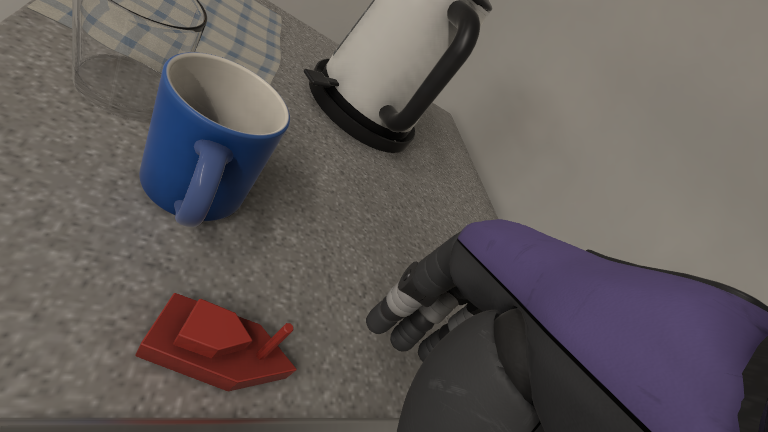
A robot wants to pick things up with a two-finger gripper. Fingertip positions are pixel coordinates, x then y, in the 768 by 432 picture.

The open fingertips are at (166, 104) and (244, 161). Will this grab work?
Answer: No

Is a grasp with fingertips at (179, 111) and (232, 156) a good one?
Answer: No

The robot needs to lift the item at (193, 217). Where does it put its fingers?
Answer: [[148, 89], [261, 176]]

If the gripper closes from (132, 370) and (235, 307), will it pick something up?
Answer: Yes

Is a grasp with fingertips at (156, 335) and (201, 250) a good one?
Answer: No

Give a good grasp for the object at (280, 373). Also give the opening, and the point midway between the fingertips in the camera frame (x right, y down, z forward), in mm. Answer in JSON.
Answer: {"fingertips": [[160, 308], [292, 354]], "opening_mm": 79, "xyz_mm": [-89, 68, 204]}

